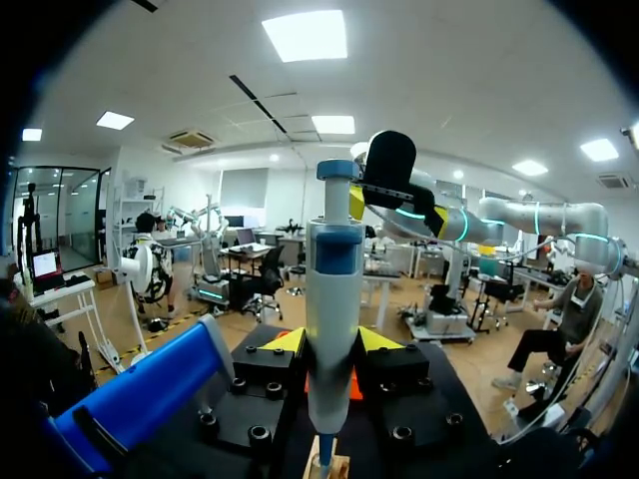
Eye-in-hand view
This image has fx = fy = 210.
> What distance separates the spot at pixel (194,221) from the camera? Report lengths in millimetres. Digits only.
2316
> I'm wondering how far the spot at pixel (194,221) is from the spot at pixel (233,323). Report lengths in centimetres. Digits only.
139.2
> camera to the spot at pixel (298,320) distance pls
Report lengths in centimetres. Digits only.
234.8
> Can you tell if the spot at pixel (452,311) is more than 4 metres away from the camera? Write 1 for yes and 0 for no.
0
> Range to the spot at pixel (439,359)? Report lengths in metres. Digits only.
0.568
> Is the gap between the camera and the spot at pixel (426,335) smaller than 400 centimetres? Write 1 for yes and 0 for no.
1
